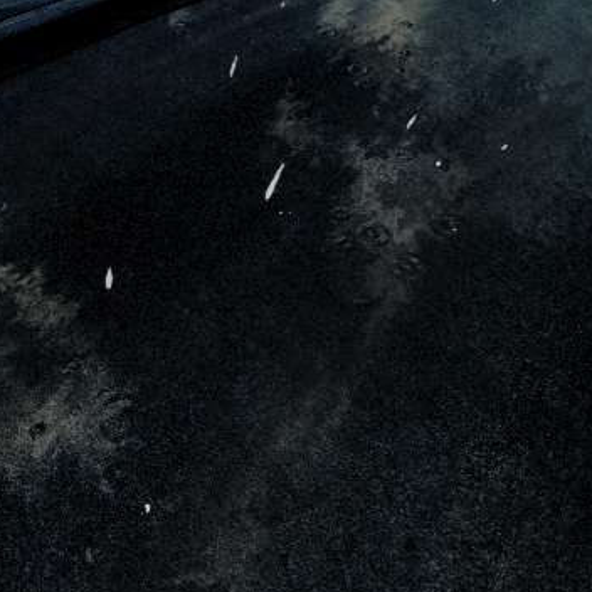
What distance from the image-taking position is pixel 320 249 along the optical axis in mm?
4136

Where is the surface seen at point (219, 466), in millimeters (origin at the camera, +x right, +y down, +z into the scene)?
(-433, 926, 3068)

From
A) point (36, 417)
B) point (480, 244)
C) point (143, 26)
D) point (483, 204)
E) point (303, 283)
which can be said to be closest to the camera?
point (36, 417)

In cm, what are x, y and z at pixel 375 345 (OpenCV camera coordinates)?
(51, 30, 360)

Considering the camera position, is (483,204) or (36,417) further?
(483,204)

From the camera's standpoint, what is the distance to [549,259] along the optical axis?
4.13m

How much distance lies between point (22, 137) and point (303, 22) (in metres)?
3.87

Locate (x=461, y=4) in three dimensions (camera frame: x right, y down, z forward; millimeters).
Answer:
(2265, -4021, 7167)

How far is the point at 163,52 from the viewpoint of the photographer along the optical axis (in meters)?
6.17

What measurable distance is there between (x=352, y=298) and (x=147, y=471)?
1.74 metres

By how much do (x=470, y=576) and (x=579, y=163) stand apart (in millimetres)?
3689

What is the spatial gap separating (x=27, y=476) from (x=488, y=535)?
2440 millimetres

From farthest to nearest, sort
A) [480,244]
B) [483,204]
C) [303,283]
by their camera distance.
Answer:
1. [483,204]
2. [480,244]
3. [303,283]

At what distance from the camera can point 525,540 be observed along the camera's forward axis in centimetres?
291

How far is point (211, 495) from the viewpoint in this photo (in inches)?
117

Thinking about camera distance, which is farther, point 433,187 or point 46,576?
point 433,187

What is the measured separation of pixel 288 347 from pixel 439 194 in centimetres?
202

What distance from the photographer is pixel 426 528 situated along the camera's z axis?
292 centimetres

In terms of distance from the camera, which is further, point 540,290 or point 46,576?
point 540,290

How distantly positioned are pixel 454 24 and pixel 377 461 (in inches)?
233

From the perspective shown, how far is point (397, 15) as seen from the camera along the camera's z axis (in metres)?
6.90

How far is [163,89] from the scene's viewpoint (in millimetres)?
5610

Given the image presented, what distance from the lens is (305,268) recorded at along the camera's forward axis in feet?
13.2
